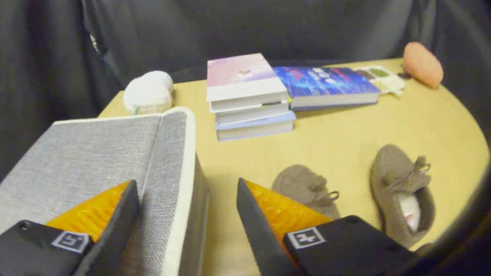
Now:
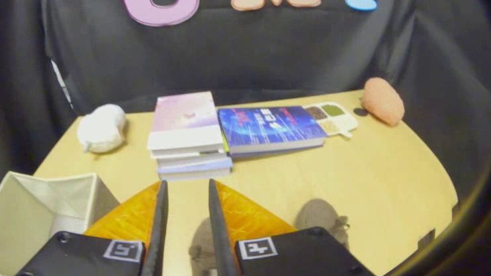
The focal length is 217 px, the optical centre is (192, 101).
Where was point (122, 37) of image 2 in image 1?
[163, 9]
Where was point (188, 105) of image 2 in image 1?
[241, 64]
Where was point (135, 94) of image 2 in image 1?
[179, 67]
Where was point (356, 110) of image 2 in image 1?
[399, 74]
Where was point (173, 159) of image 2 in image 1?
[233, 112]
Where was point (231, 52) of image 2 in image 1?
[274, 21]
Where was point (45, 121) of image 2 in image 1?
[84, 97]
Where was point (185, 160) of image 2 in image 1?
[246, 114]
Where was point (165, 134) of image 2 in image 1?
[223, 88]
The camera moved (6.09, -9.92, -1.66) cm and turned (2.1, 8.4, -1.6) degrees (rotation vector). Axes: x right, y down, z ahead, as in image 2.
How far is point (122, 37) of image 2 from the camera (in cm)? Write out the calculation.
Match in image 1: (163, 9)
Lens distortion: too large to triangulate
Depth by eye ≈ 76.7 cm
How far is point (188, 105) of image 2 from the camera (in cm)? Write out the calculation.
Match in image 1: (241, 64)
Lens distortion: too large to triangulate
Depth by eye ≈ 60.2 cm
